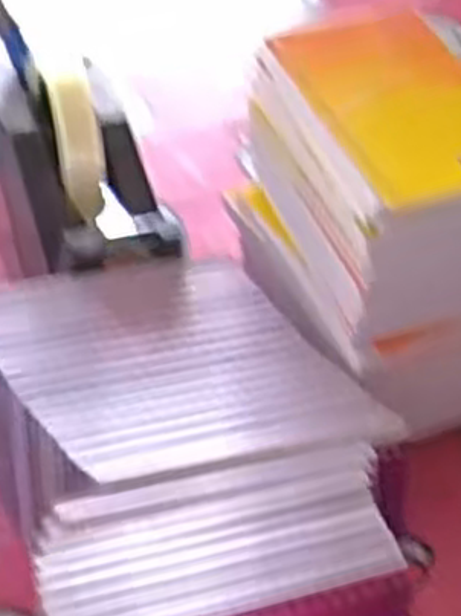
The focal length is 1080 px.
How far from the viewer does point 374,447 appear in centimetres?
45.1

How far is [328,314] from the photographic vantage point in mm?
490

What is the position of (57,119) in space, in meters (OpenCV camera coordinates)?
(-0.090, -0.097, 0.554)

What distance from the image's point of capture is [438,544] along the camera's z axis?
1.681 ft

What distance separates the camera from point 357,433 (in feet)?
1.482

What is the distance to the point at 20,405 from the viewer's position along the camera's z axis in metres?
0.456

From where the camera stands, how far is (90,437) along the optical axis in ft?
1.457

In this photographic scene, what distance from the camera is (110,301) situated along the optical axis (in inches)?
19.87

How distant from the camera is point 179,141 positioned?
0.752m

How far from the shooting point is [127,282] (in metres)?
0.513

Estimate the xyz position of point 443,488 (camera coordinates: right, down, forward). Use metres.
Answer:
(0.104, 0.087, 0.534)
